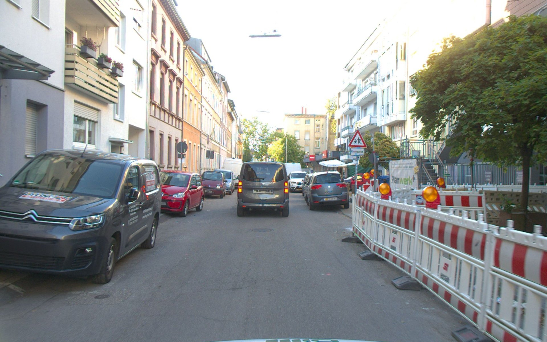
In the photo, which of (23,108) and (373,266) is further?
(23,108)

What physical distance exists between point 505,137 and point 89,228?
885 centimetres

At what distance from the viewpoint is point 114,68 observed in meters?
16.8

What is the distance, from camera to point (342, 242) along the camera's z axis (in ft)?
34.9

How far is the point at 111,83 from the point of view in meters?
17.0

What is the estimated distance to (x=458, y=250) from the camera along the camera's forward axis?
520 centimetres

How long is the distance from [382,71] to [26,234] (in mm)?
35957

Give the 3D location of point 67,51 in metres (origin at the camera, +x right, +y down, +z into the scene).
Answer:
(-6.22, -3.30, 13.62)

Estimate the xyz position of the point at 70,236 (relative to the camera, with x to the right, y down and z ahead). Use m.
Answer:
(-2.61, 0.81, 5.78)

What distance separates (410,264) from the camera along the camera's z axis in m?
6.83

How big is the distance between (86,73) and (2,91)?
497 centimetres

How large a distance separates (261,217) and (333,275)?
9247 millimetres

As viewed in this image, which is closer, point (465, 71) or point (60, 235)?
point (60, 235)

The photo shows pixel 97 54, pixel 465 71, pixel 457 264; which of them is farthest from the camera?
pixel 97 54

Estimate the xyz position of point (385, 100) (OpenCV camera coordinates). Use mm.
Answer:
(8690, -5186, 37123)

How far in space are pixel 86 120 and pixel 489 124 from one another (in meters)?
12.7

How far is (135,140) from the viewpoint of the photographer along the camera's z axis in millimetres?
23462

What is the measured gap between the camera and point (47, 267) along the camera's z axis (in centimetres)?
576

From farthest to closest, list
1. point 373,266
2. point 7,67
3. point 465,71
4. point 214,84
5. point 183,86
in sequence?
point 214,84
point 183,86
point 465,71
point 7,67
point 373,266

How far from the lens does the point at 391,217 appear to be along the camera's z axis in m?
7.97

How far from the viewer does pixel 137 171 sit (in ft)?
26.3

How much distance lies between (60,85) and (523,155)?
42.2ft

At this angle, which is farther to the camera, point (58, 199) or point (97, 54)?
point (97, 54)
